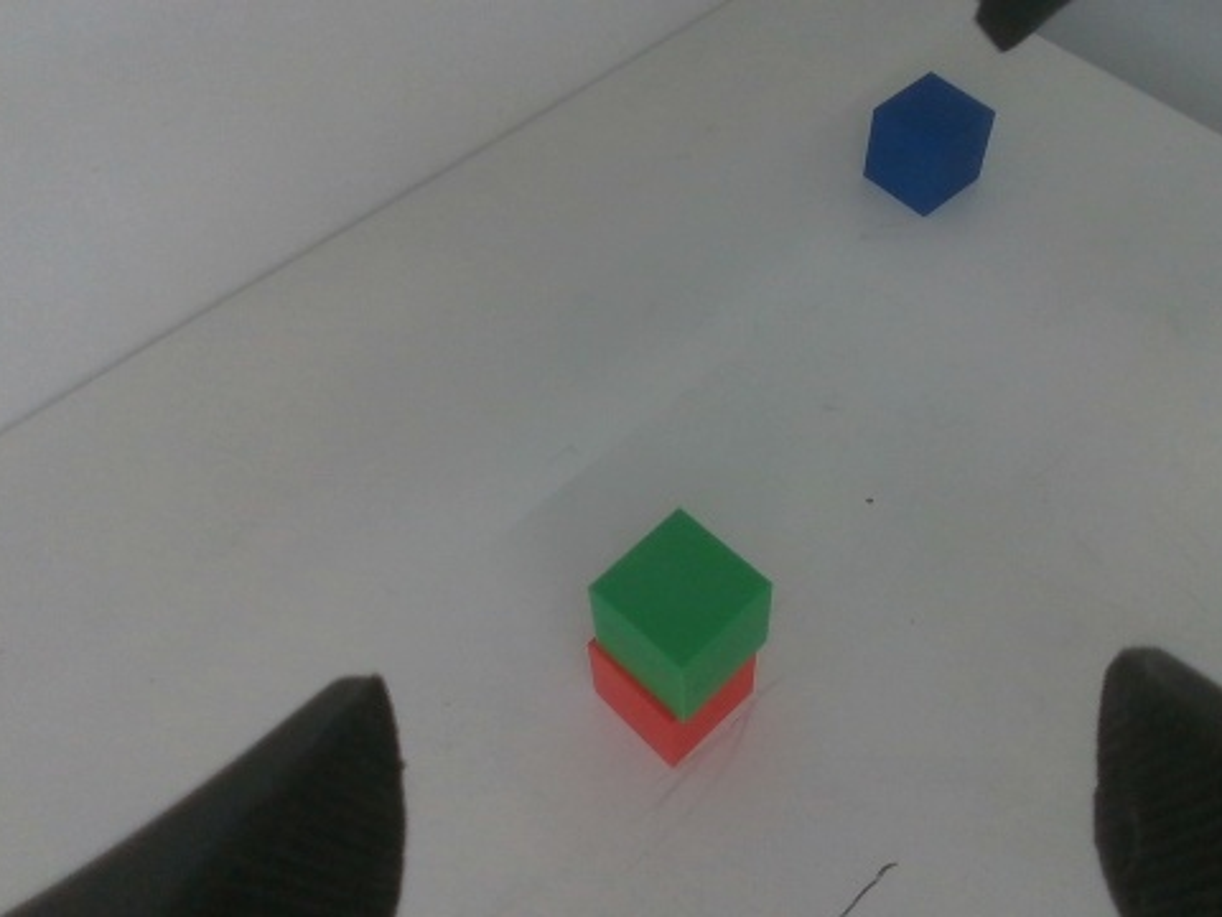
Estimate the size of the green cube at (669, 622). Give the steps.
Physical size ≈ 6.4 cm
Opposite edges: (624, 668), (735, 556)
Size in pixels = sqrt((735 - 624)^2 + (668 - 556)^2) = 158 px
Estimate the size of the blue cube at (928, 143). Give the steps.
Physical size ≈ 7.7 cm
Opposite edges: (875, 108), (977, 176)
Size in pixels = sqrt((977 - 875)^2 + (176 - 108)^2) = 123 px
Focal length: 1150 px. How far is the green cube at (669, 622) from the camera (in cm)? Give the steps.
Distance = focal length * physical size / size in pixels = 1150 * 6.4 / 158 = 46.6 cm
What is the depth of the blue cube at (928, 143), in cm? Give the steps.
Distance = focal length * physical size / size in pixels = 1150 * 7.7 / 123 = 72.0 cm
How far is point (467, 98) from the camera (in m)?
0.691
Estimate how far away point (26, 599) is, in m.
0.563
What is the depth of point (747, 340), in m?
0.685
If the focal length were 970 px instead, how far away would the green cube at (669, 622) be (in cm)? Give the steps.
Distance = focal length * physical size / size in pixels = 970 * 6.4 / 158 = 39.3 cm
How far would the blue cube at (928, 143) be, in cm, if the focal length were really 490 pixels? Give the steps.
Distance = focal length * physical size / size in pixels = 490 * 7.7 / 123 = 30.7 cm
